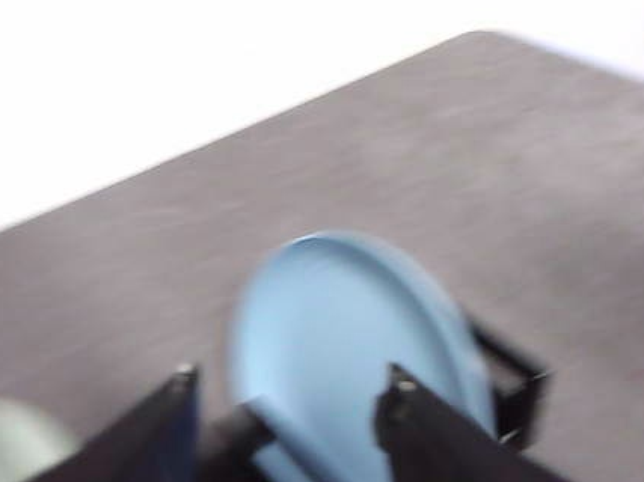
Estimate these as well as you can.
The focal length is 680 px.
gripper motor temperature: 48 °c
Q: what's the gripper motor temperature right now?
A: 48 °c
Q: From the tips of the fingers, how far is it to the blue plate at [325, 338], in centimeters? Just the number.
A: 33.0
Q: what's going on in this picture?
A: a blurry, tilted view shows a light blue plate standing in a black holder on a grey-brown surface, with dark gripper fingers in front and a pale rounded thing at the lower left edge.
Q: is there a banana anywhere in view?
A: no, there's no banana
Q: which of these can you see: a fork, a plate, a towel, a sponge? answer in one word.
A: plate
